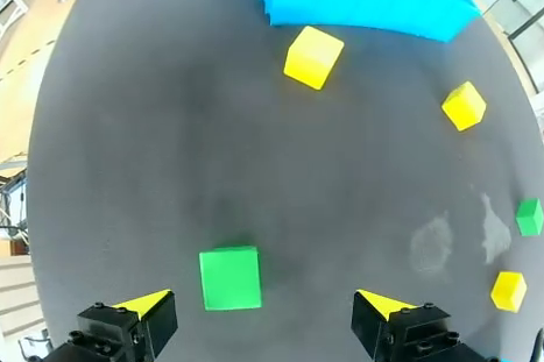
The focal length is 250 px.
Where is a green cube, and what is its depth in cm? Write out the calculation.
Location: (232, 277)
Edge pixels: (200, 281), (260, 276)
Size in pixels = √((260 - 200)² + (281 - 276)²) = 60 px
Actual size ≈ 2.9 cm
Distance = focal length · actual size / size in pixels = 250 · 2.9 / 60 = 12.1 cm
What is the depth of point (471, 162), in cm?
16.2
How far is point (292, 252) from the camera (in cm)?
14.7
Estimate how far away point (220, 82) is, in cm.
15.6
